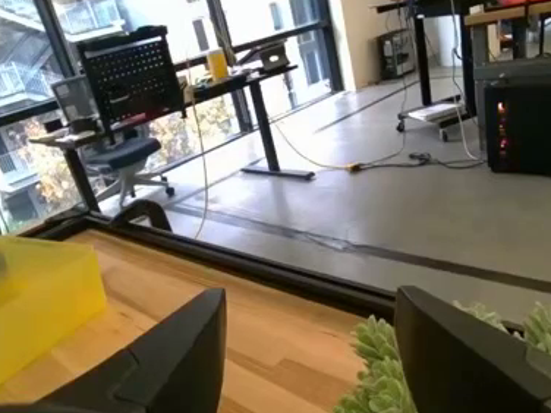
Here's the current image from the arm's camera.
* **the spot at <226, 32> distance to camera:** 344 centimeters
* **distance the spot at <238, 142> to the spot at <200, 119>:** 38 centimeters
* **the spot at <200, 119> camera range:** 338 centimeters
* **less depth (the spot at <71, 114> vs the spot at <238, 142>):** the spot at <71, 114>
